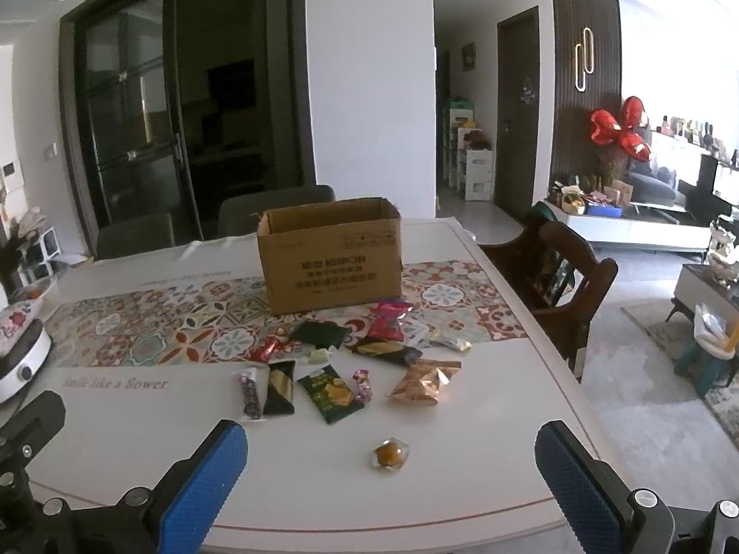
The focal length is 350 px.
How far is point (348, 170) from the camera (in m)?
1.58
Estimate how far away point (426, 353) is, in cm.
49.6
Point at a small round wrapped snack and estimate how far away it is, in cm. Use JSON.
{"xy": [389, 454], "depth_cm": 34.4}
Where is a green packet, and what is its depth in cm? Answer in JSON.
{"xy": [330, 393], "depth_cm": 42.3}
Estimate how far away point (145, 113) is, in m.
1.32
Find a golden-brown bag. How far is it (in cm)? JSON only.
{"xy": [425, 380], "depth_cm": 40.7}
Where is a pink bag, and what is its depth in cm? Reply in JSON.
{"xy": [386, 320], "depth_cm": 53.4}
